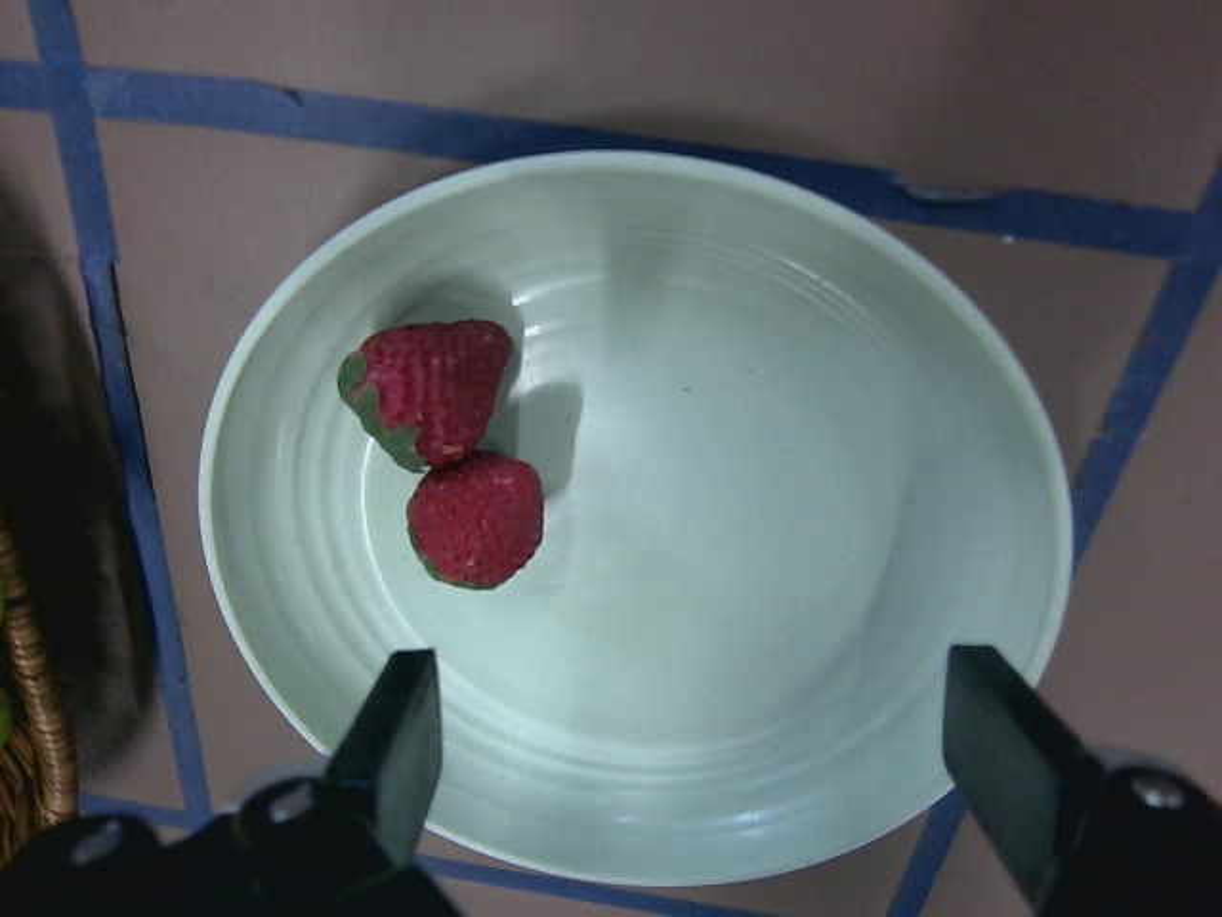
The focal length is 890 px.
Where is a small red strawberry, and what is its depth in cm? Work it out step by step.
Location: (478, 507)
Edges: (407, 519), (541, 519)
Apparent span = 541 - 407 = 134 px
True span ≈ 3.0 cm
Depth = focal length · true span / apparent span = 890 · 3.0 / 134 = 19.9 cm
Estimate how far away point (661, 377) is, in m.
0.20
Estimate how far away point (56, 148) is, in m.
0.20
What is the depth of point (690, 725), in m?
0.25
